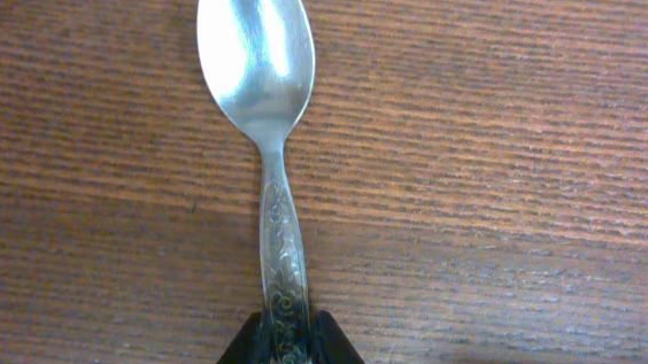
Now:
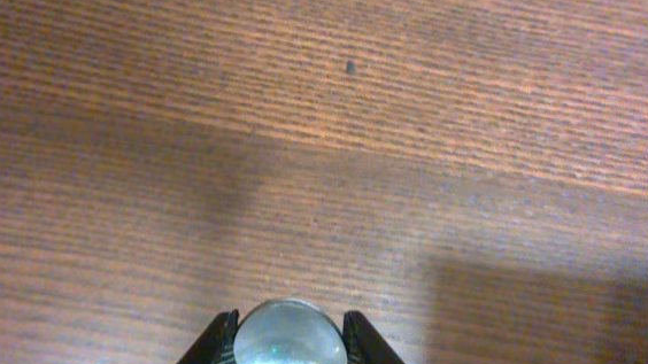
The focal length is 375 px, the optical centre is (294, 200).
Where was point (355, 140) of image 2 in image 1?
[324, 207]
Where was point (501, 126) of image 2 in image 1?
[511, 177]
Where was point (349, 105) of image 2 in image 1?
[313, 163]
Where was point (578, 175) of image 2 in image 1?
[623, 231]
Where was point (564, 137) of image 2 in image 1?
[595, 184]
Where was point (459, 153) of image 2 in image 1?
[461, 214]
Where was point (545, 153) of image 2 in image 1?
[574, 206]
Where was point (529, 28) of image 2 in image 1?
[526, 55]
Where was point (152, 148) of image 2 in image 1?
[66, 235]
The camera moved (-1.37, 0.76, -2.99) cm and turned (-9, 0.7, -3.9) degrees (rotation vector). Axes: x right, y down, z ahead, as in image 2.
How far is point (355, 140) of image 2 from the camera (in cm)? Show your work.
Same point in image 1: (324, 207)
Lens distortion: small
With the camera's turn undone = (324, 207) rotated by (9, -0.7, 3.9) degrees = (321, 150)
Parallax in x = 321 - 355 = -34 px
Pixels from centre = 321 - 294 = 27 px
Depth = (focal length × move right - pixels from centre × move ahead) / parallax = (375 × (-1.37) - 27 × (-2.99)) / (-34) = (-513.75 - (-80.73)) / (-34) = -433.02 / (-34) = 12.7 cm
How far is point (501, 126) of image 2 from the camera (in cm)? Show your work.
Same point in image 1: (511, 177)
Lens distortion: small
With the camera's turn undone = (511, 177) rotated by (9, -0.7, 3.9) degrees = (512, 132)
Parallax in x = 512 - 501 = 11 px
Pixels from centre = 512 - 294 = 218 px
Depth = (focal length × move right - pixels from centre × move ahead) / parallax = (375 × (-1.37) - 218 × (-2.99)) / 11 = (-513.75 - (-651.82)) / 11 = 138.07 / 11 = 12.6 cm
